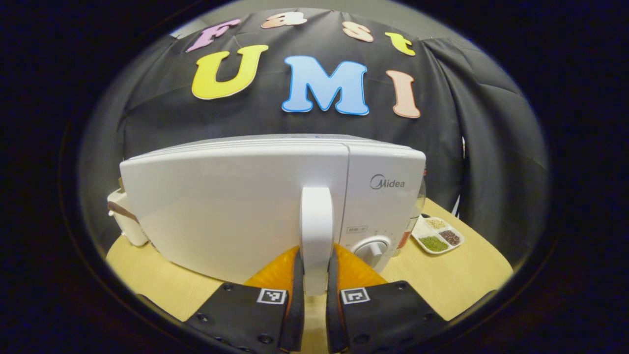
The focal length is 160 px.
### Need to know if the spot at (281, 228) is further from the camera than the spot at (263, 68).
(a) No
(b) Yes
a

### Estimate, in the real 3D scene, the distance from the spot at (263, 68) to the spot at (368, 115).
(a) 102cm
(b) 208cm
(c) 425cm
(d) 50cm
d

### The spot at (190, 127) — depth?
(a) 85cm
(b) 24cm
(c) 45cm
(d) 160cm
c

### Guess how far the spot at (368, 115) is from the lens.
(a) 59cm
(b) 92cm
a

